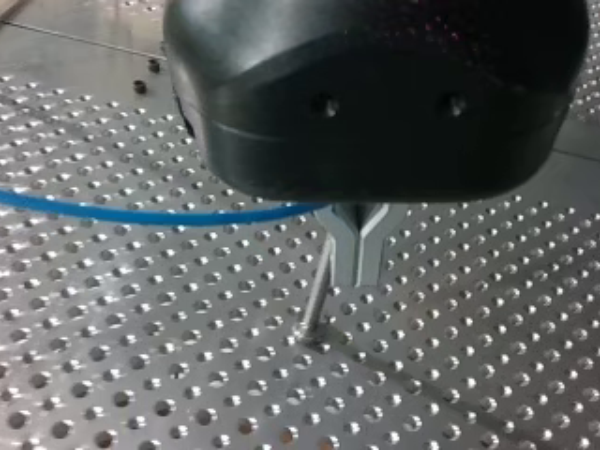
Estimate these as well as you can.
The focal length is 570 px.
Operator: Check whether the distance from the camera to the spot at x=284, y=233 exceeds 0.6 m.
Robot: No
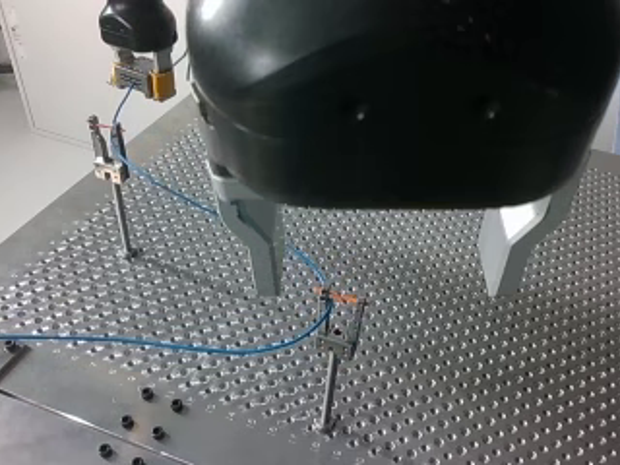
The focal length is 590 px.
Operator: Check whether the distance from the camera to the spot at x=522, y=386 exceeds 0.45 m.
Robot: Yes
